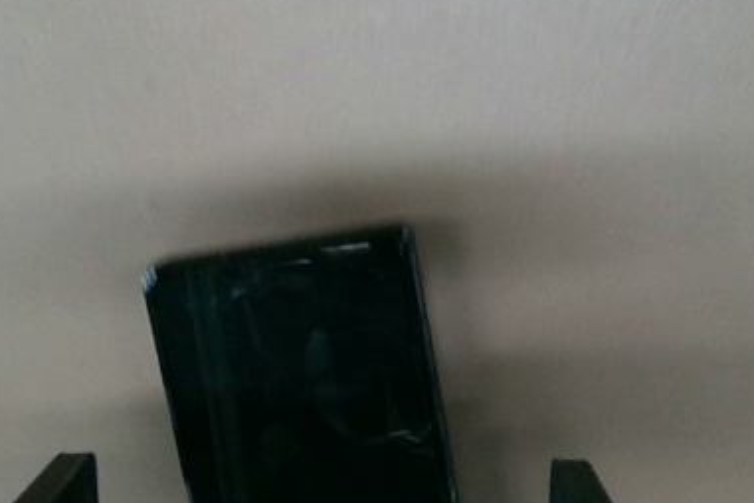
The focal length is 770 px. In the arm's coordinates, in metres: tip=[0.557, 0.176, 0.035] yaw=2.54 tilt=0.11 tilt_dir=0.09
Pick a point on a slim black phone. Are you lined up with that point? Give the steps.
Slim black phone: pixel (299, 375)
Going straight down, the gripper lands at: (343, 414)
Offset right in the picture ≈ -0.010 m
Offset up in the picture ≈ 0.010 m
Picture right, in the arm's axes = (cos(yaw), sin(yaw)) = (cos(2.54), sin(2.54)) = (-0.824, 0.566)
Picture up, in the arm's axes = (-sin(yaw), cos(yaw)) = (-0.566, -0.824)
Move = offset right * picture right + offset up * picture up = -0.010 * (-0.824, 0.566) + 0.010 * (-0.566, -0.824) = (0.003, -0.014) m
Goal = tip + move = (0.557, 0.176) + (0.003, -0.014) = (0.560, 0.162) m
Length of the move = sqrt(0.003^2 + (-0.014)^2) = 0.014 m
Lined up (within 0.02 m)? 0.014 < 0.02, so yes
